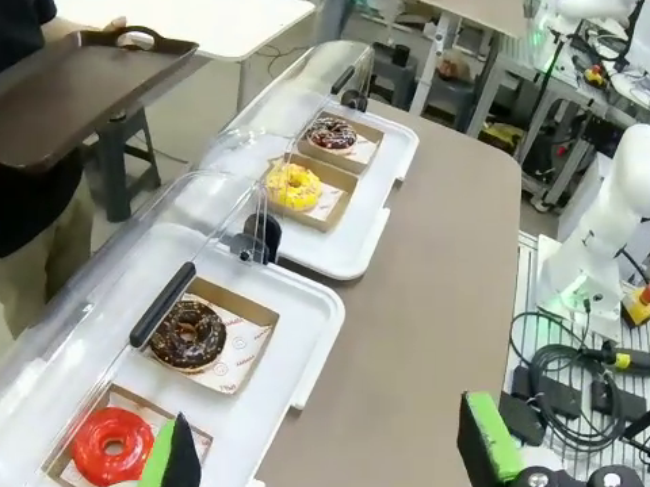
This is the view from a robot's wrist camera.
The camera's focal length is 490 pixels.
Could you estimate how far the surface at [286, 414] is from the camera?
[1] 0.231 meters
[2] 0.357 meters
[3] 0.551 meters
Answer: [3] 0.551 meters
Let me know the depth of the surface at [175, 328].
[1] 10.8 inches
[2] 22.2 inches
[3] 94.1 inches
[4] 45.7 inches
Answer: [2] 22.2 inches
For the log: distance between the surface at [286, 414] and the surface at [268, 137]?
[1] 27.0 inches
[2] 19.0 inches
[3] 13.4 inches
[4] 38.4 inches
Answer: [3] 13.4 inches
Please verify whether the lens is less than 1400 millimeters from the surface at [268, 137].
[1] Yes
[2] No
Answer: [1] Yes
